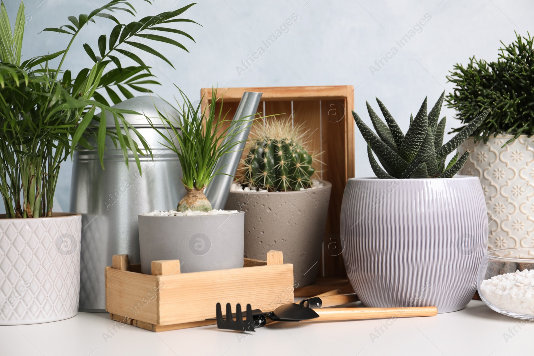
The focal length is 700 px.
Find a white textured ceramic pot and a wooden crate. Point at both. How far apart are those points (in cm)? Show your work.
White textured ceramic pot: at (414, 240), depth ≈ 64.0 cm
Wooden crate: at (322, 138), depth ≈ 86.4 cm
Difference in the image plane ≈ 12.5 cm
Depth difference = 86.4 - 64.0 = 22.4 cm
Distance = √(difference in the image plane² + depth difference²) = √(12.5² + 22.4²) = 25.7 cm
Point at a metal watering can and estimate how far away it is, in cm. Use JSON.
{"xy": [136, 191], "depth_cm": 68.4}
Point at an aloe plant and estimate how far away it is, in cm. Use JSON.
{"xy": [414, 143], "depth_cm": 65.6}
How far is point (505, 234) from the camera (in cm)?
69.9
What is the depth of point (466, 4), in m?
0.944
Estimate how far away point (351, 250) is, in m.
0.673
